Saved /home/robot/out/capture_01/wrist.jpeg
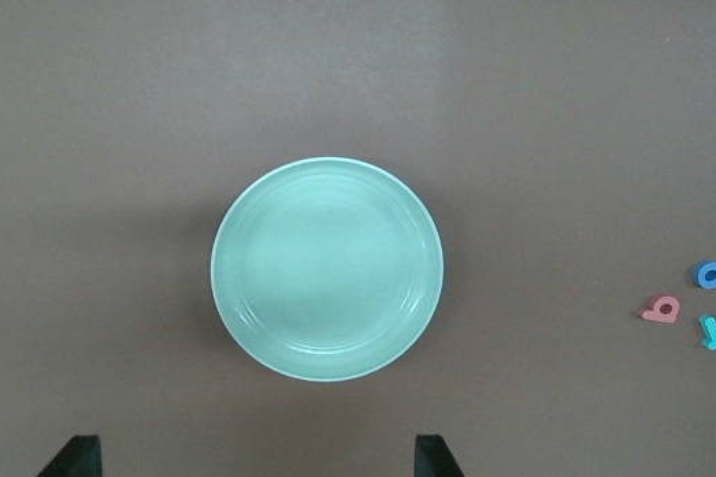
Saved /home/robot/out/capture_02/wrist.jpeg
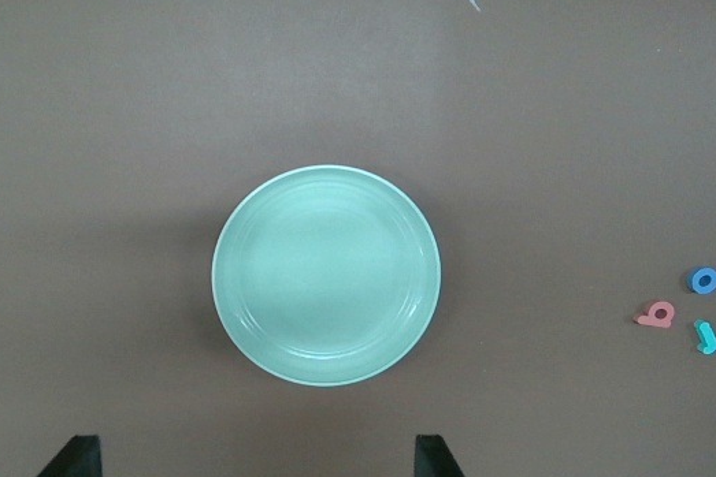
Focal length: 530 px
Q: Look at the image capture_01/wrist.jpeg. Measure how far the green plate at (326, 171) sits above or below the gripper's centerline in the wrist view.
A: 0.100 meters up
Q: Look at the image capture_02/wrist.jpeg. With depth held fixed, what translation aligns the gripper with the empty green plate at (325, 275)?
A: 0.039 meters right, then 0.009 meters up
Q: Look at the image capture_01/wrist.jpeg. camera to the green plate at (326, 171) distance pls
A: About 0.445 meters
